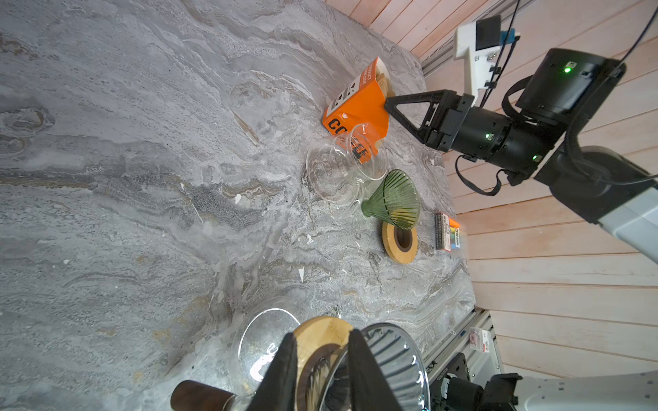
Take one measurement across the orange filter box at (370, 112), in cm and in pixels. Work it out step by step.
Real span ≈ 9.1 cm
Opposite edges: (346, 87), (387, 129)
Apparent span = sqrt((387 - 346)^2 + (129 - 87)^2) = 59 px
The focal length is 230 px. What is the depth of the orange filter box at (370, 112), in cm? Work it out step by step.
Depth = focal length * real span / apparent span = 230 * 9.1 / 59 = 35.5 cm
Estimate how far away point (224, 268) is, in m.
0.274
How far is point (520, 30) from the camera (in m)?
0.576
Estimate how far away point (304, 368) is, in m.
0.166
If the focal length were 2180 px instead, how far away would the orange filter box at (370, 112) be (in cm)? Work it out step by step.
Depth = focal length * real span / apparent span = 2180 * 9.1 / 59 = 336.2 cm
